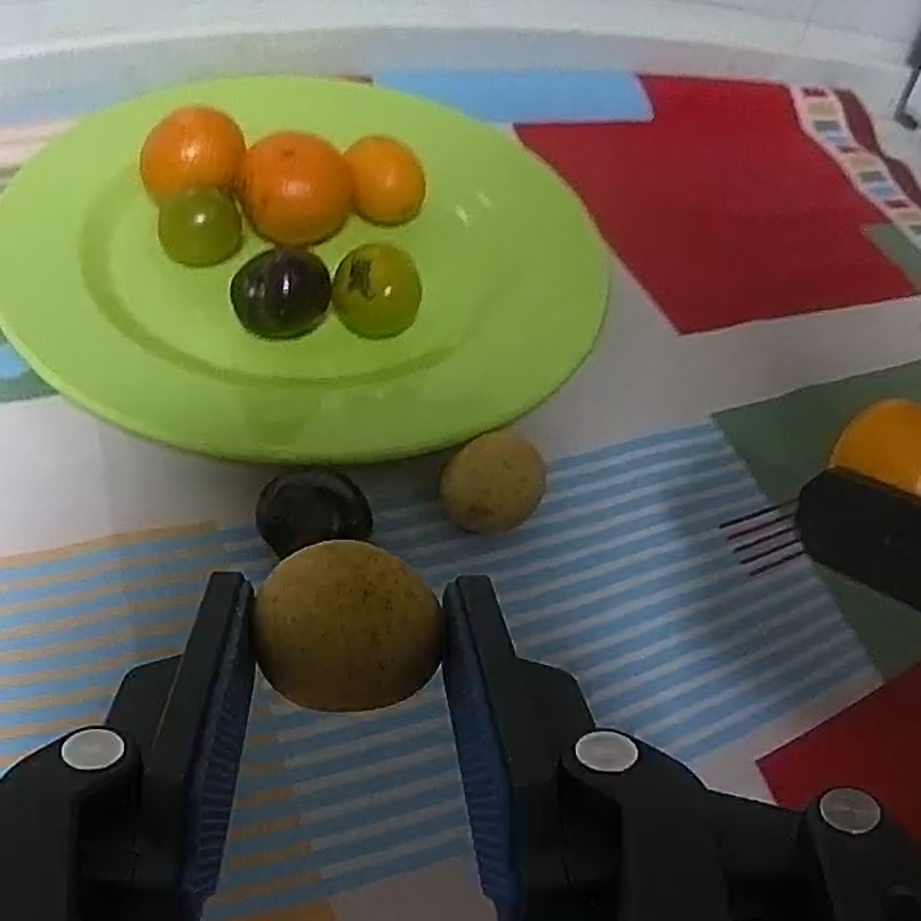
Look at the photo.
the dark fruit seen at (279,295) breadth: 3.1 cm
